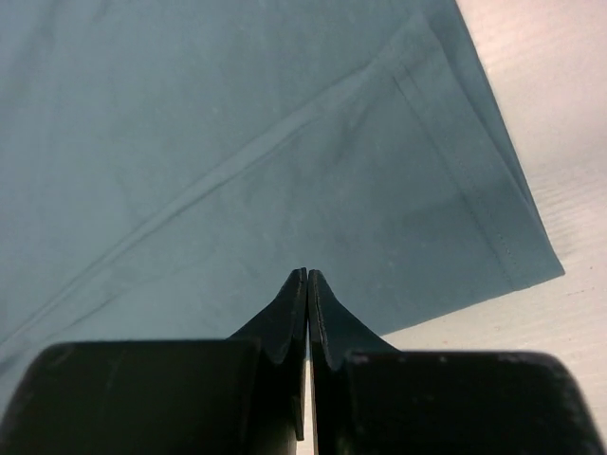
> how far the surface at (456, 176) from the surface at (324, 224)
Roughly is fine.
0.07 m
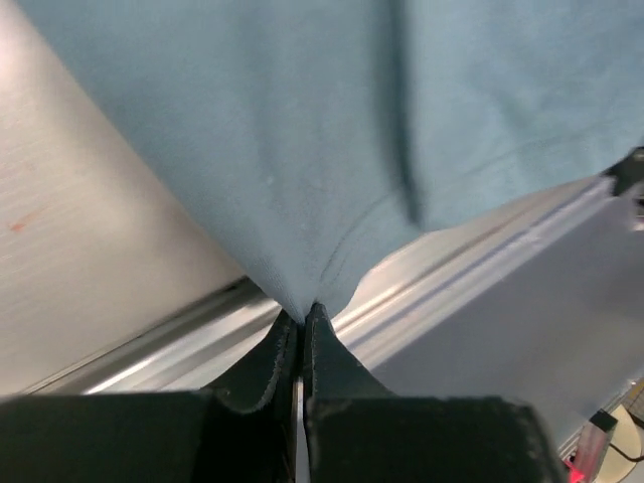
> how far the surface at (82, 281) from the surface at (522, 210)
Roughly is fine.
0.24 m
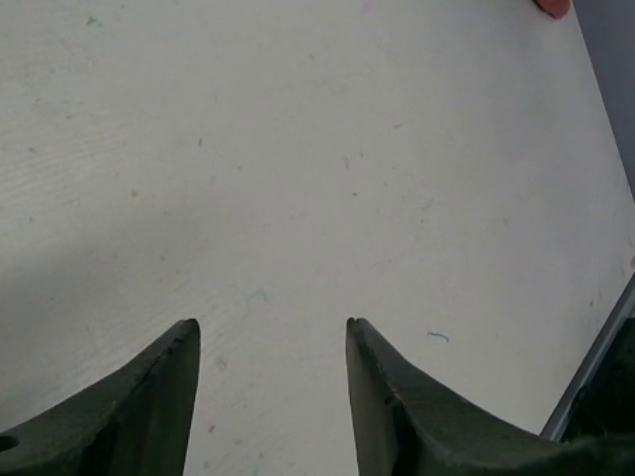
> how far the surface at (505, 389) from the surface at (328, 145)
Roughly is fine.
0.24 m
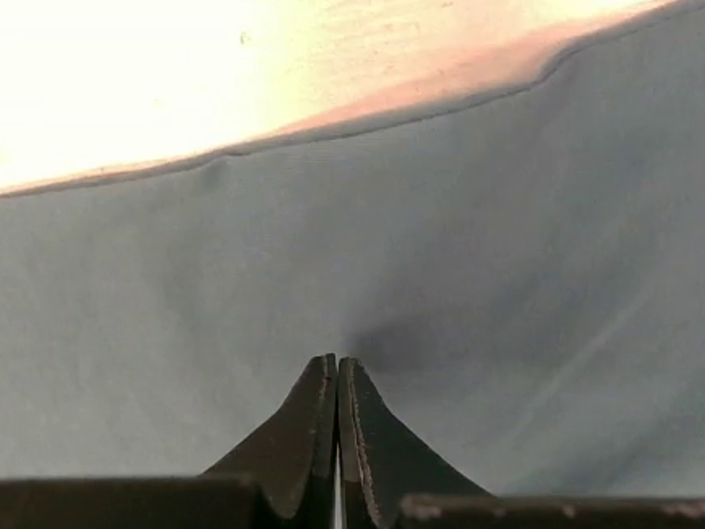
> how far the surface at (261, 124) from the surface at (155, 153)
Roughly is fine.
0.03 m
